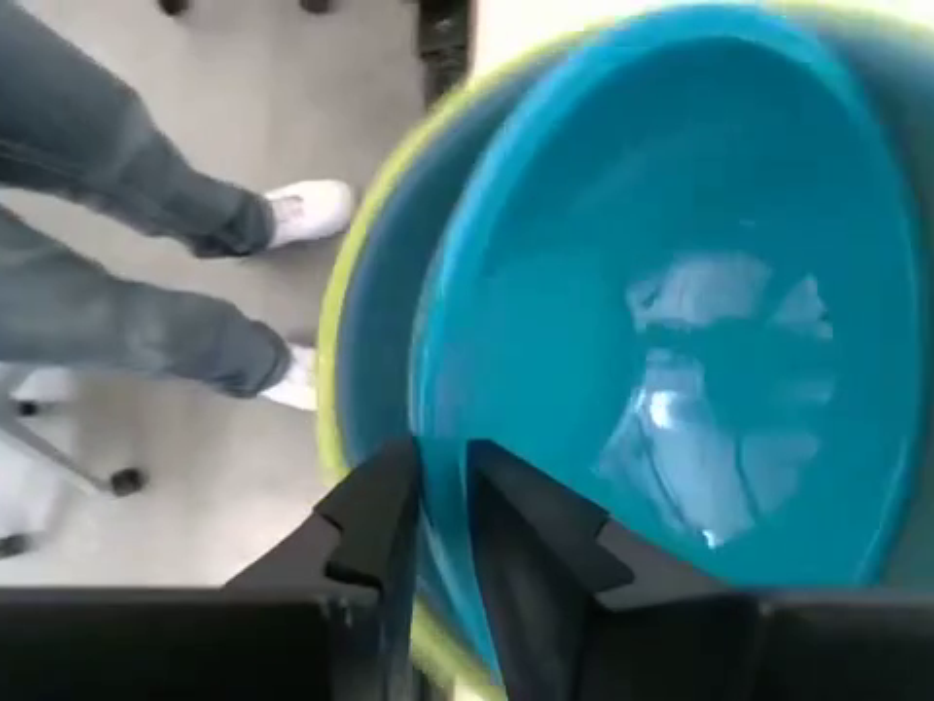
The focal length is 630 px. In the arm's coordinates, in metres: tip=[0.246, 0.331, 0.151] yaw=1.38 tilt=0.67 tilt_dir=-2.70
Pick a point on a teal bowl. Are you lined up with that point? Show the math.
Teal bowl: pixel (693, 333)
Where the gripper would land if it went straight down: (442, 460)
Offset right in the image ≈ 0.043 m
Offset up in the image ≈ 0.031 m
Image right, in the arm's axes = (cos(yaw), sin(yaw)) = (cos(1.38), sin(1.38)) = (0.190, 0.982)
Image up, in the arm's axes = (-sin(yaw), cos(yaw)) = (-0.982, 0.190)
Move = offset right * image right + offset up * image up = 0.043 * (0.190, 0.982) + 0.031 * (-0.982, 0.190) = (-0.022, 0.048) m
Goal = tip + move = (0.246, 0.331) + (-0.022, 0.048) = (0.224, 0.379) m
Length of the move = sqrt((-0.022)^2 + 0.048^2) = 0.053 m
Lined up (within 0.02 m)? 0.053 >= 0.02, so no
